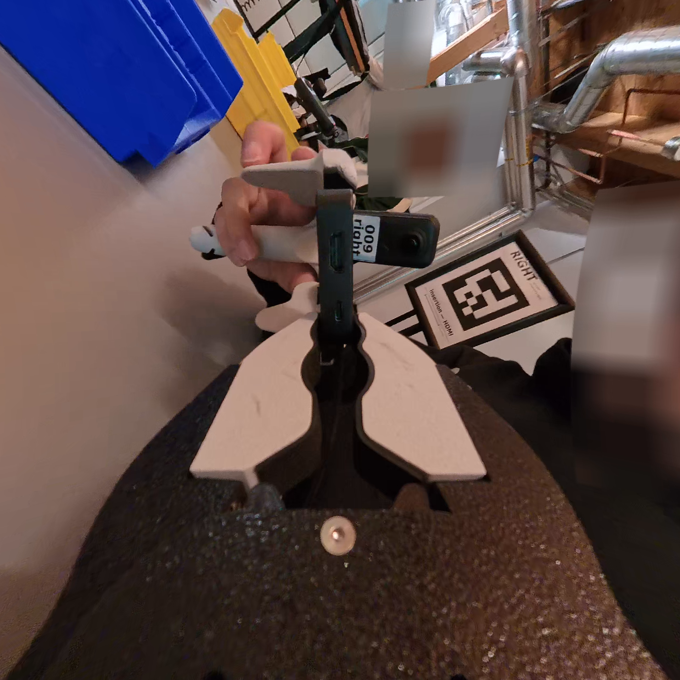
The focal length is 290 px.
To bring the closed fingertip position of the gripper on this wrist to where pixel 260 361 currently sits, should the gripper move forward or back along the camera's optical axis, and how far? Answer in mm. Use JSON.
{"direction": "back", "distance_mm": 48}

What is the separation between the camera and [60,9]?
0.192 metres

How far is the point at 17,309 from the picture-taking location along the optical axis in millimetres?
156

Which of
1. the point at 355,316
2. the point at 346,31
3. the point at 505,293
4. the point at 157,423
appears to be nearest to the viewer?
the point at 355,316

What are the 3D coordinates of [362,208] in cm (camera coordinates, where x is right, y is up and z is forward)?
(9.7, 56.6, 122.8)

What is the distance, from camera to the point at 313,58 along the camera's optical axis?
11.838 feet

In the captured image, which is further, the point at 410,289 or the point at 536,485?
the point at 410,289

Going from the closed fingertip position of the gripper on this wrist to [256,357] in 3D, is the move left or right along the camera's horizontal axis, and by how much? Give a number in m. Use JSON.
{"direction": "left", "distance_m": 0.028}

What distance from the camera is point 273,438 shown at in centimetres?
7.0

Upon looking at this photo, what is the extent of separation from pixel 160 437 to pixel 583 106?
363.6 cm

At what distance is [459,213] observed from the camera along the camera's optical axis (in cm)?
386.9

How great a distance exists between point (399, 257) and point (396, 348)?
0.576 feet

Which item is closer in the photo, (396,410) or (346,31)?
(396,410)

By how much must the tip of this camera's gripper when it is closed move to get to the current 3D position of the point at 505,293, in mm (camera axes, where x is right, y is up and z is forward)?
(394, 100, 536)

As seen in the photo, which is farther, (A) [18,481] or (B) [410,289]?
(B) [410,289]

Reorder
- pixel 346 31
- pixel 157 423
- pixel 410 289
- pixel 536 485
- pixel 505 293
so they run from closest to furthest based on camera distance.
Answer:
pixel 536 485 → pixel 157 423 → pixel 505 293 → pixel 410 289 → pixel 346 31

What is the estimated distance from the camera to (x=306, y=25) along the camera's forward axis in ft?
13.031

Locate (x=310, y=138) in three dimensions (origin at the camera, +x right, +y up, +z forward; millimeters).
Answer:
(-83, 559, 791)

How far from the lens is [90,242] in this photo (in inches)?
8.22

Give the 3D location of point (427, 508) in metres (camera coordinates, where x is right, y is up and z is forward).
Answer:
(0.018, -0.034, 0.057)

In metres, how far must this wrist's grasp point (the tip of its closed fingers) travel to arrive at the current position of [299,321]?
0.031

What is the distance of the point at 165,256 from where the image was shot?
10.62 inches

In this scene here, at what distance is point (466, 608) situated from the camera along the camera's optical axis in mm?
41

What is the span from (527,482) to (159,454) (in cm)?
8.2

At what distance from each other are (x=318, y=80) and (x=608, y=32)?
2813 millimetres

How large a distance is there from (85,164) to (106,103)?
5.1 cm

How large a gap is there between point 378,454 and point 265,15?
19.426 ft
